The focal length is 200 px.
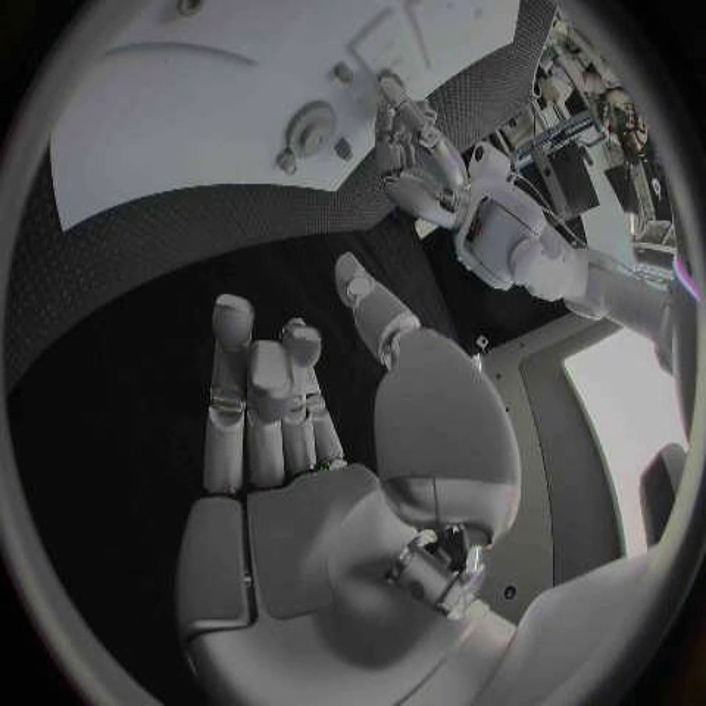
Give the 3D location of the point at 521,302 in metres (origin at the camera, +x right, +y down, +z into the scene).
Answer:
(2.434, -0.560, 2.113)

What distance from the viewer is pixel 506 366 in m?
2.11

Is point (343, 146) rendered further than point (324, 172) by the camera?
No

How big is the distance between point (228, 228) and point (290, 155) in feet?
0.41

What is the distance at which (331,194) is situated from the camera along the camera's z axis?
0.35 m

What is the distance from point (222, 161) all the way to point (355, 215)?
44.0cm

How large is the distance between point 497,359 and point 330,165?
2957 millimetres

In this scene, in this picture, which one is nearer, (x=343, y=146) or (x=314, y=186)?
(x=343, y=146)

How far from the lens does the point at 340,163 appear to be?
0.867ft

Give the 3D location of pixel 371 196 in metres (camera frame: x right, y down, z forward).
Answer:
(0.062, -0.327, 0.456)

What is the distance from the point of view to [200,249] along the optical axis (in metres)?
0.22

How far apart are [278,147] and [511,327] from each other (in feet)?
10.75

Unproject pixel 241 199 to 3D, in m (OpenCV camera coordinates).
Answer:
(-0.137, -0.158, 0.206)

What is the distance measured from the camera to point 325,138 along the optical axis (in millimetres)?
177

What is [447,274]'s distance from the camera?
8.430 feet

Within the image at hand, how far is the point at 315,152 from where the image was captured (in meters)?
0.18

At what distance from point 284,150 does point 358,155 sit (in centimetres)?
14.6

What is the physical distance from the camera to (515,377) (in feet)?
6.31

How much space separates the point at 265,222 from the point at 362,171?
0.663 feet

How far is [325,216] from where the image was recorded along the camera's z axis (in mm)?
418
